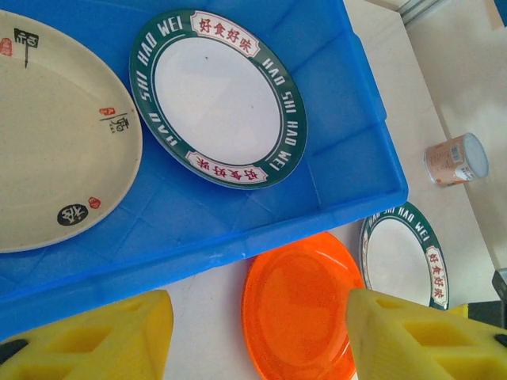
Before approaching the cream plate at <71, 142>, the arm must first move 12.7 cm to the left and 1.0 cm up.
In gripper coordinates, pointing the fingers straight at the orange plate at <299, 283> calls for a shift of 4.1 cm to the right and 13.7 cm down.
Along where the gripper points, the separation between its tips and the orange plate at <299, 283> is 16.1 cm.
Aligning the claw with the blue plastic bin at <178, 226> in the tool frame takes 6.2 cm to the left and 6.0 cm down.
